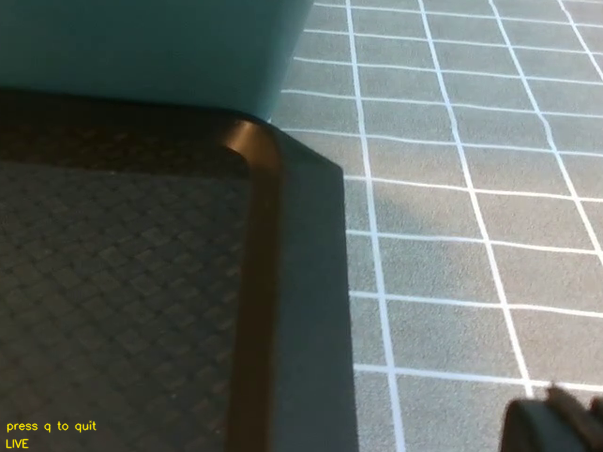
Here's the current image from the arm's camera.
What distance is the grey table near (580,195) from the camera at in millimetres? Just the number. 369
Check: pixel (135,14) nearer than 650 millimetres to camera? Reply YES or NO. YES.
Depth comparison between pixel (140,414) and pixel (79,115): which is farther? pixel (79,115)
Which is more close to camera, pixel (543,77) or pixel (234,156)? pixel (234,156)
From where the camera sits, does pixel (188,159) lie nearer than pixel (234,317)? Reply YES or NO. NO.
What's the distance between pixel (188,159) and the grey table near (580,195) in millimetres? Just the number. 167
